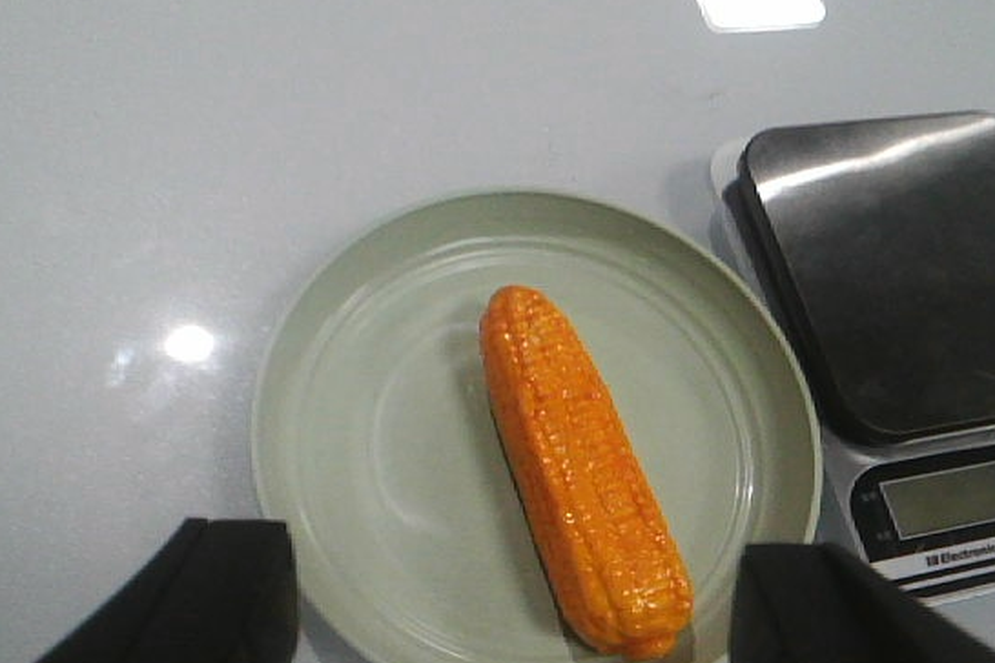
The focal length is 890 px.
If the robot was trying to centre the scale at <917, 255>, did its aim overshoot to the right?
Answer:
no
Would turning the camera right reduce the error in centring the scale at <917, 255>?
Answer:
yes
